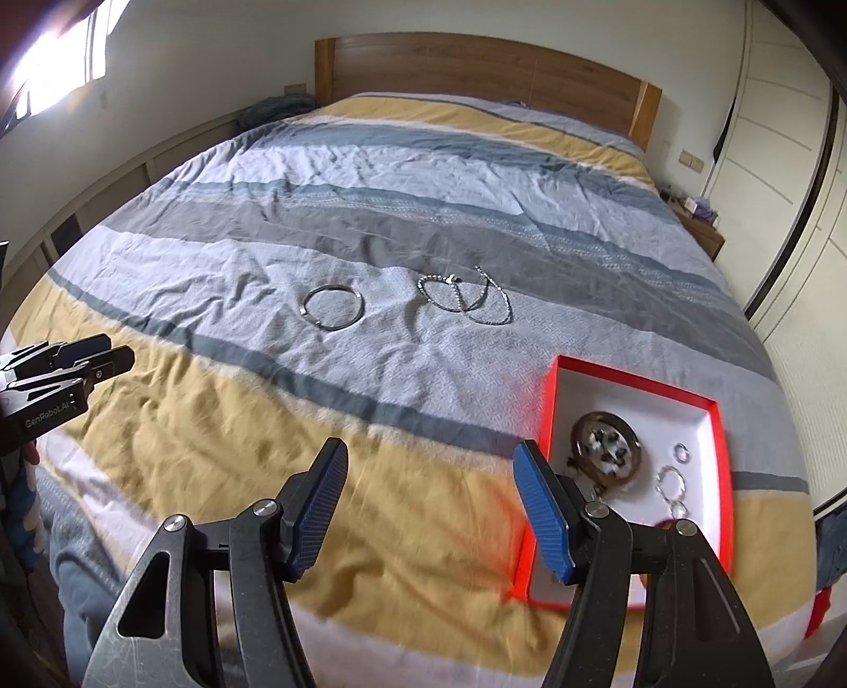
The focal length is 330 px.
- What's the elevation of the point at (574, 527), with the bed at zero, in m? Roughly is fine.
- 0.16 metres
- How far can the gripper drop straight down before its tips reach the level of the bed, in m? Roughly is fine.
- 0.12 metres
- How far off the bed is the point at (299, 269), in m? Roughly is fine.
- 0.00 metres
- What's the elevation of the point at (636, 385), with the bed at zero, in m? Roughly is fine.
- 0.03 metres
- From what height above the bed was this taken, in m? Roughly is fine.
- 0.24 metres
